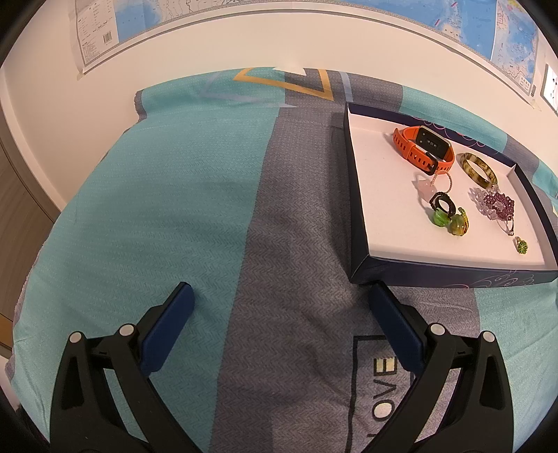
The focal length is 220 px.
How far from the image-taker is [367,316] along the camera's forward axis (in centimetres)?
10.1

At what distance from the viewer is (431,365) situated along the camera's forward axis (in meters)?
0.045

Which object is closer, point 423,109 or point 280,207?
point 280,207

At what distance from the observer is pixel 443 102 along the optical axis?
0.216 meters

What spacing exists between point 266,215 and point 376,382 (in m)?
0.121

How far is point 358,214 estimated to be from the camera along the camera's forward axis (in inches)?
4.57

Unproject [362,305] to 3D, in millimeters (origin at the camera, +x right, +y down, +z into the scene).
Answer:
(44, 44, 105)

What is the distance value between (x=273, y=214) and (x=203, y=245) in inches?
1.97

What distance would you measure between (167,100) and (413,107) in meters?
0.379

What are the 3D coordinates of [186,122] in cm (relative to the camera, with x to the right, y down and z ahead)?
(-12.5, -13.5, 24.1)

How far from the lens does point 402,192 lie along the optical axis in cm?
15.2

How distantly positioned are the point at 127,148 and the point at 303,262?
26.0 centimetres

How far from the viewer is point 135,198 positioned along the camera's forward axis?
0.156 metres

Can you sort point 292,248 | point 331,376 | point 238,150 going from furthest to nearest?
point 238,150 > point 292,248 > point 331,376

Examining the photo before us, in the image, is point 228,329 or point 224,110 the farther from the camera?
point 224,110

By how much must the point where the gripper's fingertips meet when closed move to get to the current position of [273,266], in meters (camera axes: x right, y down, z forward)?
(-0.004, -0.011, -0.010)

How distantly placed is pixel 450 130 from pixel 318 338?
0.859ft

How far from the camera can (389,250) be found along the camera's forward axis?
0.404 ft

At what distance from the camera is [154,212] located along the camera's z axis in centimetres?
14.6

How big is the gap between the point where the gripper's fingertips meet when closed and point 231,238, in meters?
0.041

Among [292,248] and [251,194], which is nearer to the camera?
[292,248]

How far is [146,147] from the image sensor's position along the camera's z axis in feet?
0.682

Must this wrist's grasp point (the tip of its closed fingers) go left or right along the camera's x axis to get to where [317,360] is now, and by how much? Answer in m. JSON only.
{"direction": "right", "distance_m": 0.018}

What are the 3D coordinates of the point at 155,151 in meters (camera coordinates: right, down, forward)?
(-0.141, -0.082, 0.201)

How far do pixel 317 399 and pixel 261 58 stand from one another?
0.360 m

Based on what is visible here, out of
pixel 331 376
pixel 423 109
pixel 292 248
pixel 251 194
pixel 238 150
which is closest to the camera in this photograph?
pixel 331 376

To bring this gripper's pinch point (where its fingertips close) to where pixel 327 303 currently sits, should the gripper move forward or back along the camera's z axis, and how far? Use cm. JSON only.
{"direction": "back", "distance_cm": 2.4}
